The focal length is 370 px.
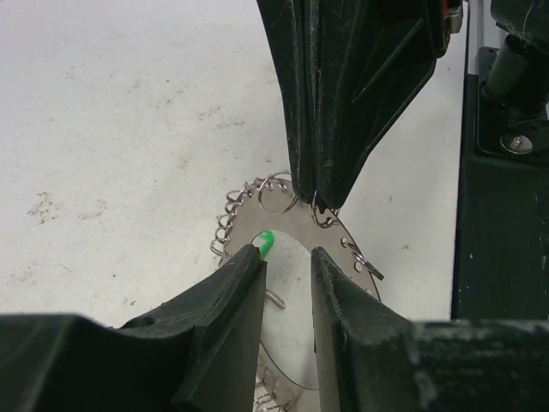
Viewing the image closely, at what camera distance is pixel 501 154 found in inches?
13.40

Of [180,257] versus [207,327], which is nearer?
[207,327]

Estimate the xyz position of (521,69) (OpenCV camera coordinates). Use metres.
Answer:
(0.240, -0.132, 0.343)

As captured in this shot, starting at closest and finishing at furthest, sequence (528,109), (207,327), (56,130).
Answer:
(207,327), (528,109), (56,130)

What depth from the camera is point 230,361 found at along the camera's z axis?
0.085 m

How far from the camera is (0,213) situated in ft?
1.104

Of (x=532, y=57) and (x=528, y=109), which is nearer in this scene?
(x=532, y=57)

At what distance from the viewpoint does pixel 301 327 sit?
257 millimetres

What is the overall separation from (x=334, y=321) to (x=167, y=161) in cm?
32.0

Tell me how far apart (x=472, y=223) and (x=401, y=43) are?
218 mm

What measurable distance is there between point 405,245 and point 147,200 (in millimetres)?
224

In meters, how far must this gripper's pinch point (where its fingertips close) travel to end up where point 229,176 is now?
0.210

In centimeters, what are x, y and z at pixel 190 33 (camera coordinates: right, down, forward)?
(-11.5, -23.8, 51.9)

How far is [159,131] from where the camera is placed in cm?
39.3

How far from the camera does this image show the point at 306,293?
27.3 cm

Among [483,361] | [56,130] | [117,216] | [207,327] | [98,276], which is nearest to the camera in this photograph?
[483,361]

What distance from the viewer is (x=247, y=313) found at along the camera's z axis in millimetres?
108

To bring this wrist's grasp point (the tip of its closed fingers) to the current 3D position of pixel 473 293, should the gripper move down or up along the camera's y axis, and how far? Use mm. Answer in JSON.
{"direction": "down", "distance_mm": 46}

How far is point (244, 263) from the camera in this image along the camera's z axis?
0.119 m

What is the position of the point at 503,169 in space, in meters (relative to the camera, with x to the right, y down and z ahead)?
(0.216, -0.034, 0.335)

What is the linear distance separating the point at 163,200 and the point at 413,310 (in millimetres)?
227

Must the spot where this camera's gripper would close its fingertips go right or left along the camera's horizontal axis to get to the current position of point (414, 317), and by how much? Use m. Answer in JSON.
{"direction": "right", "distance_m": 0.096}

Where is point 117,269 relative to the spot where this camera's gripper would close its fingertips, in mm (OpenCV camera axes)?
(-126, 30, 146)

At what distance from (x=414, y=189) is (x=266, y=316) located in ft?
0.572

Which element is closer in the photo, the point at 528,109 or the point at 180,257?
the point at 180,257

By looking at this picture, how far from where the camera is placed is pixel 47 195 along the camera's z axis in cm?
34.7

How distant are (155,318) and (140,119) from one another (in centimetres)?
37.1
